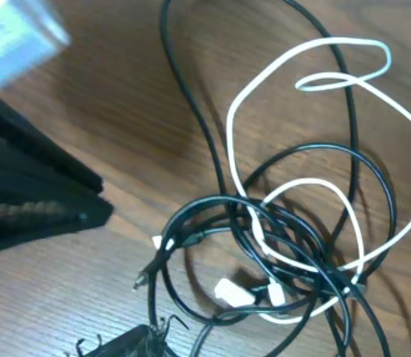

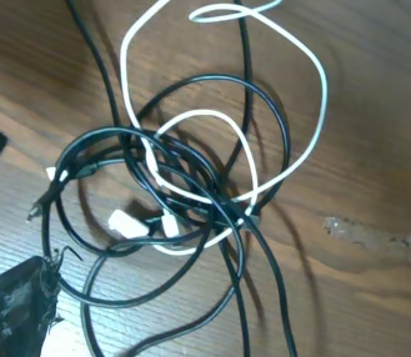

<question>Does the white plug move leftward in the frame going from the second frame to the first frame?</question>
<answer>no</answer>
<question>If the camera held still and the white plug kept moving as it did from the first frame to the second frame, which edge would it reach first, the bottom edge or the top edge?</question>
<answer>the top edge</answer>
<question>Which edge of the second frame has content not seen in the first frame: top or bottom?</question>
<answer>bottom</answer>
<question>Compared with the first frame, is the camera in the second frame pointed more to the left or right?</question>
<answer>right</answer>
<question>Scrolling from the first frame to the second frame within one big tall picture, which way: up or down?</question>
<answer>down</answer>
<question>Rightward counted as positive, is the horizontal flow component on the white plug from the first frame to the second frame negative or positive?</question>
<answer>negative</answer>
